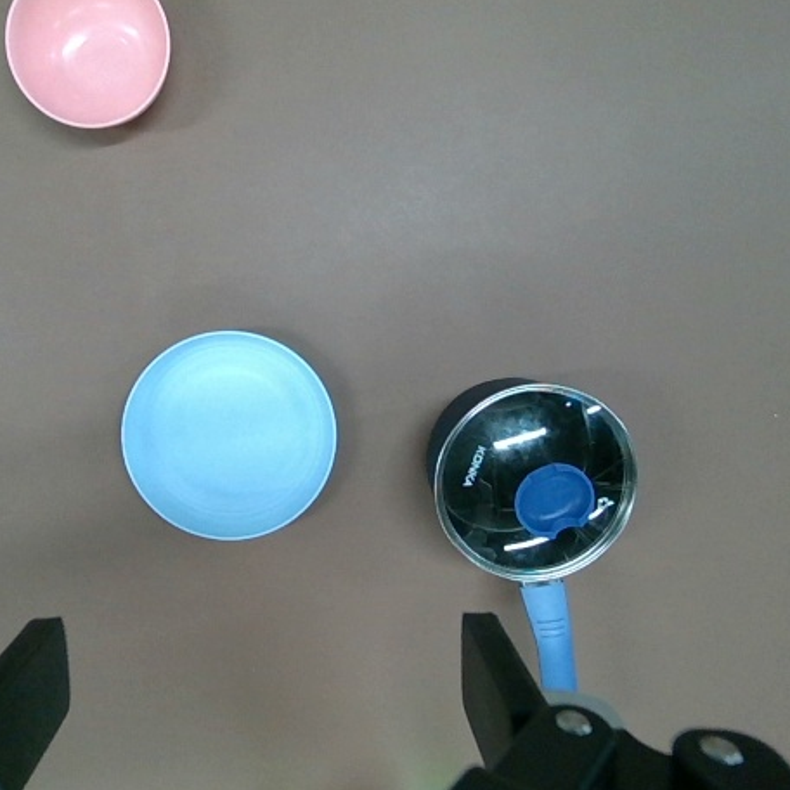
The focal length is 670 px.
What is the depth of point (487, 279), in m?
0.626
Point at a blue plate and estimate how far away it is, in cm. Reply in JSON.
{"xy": [229, 416], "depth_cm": 64.2}
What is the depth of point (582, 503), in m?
0.546
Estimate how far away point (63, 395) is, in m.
0.650
